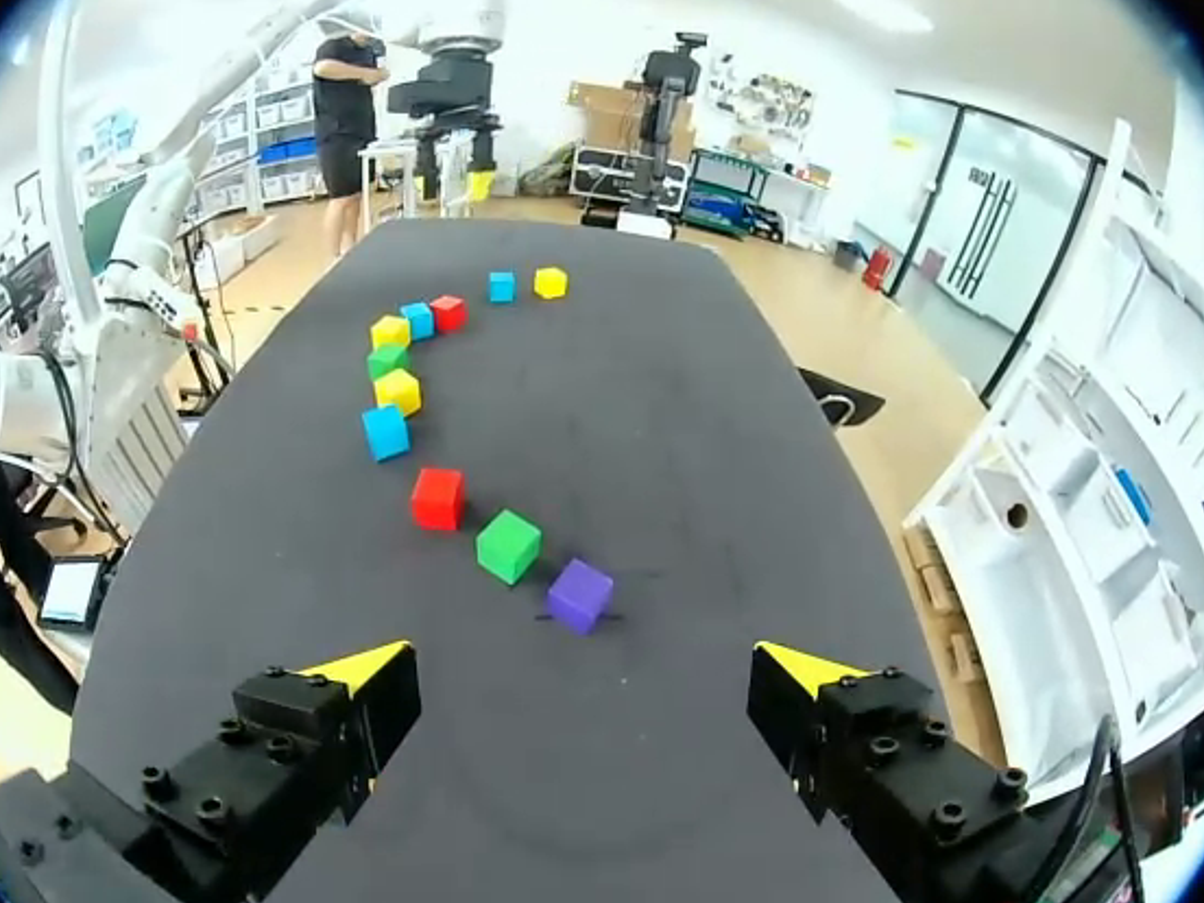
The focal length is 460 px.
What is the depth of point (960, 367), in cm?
275.0
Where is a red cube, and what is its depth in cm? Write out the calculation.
Pixel: (439, 498)
Opposite edges: (434, 528), (441, 469)
Apparent size = sqrt((441 - 434)**2 + (528 - 469)**2) = 59 px
Actual size ~ 4.1 cm
Distance = focal length * actual size / apparent size = 460 * 4.1 / 59 = 32.0 cm
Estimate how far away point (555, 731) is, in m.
0.233
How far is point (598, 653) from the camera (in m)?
0.270
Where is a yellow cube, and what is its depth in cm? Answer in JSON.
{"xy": [395, 389], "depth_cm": 36.2}
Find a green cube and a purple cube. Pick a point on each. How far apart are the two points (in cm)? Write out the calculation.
Green cube: at (511, 542), depth ~ 28.0 cm
Purple cube: at (579, 596), depth ~ 26.3 cm
Gap in the image plane ~ 5.2 cm
Depth gap = 28.0 - 26.3 = 1.7 cm
Total distance = sqrt(gap in the image plane**2 + depth gap**2) = sqrt(5.2**2 + 1.7**2) = 5.5 cm
